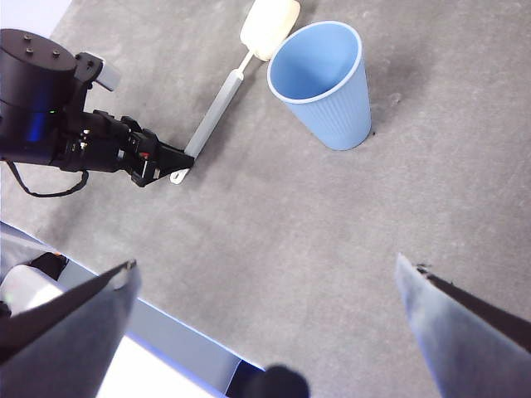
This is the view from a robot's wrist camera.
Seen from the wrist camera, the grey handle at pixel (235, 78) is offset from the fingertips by 2 in left.
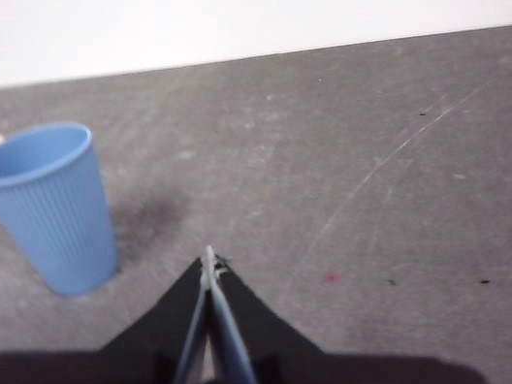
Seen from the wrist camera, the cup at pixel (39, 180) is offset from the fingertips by 4 in left.
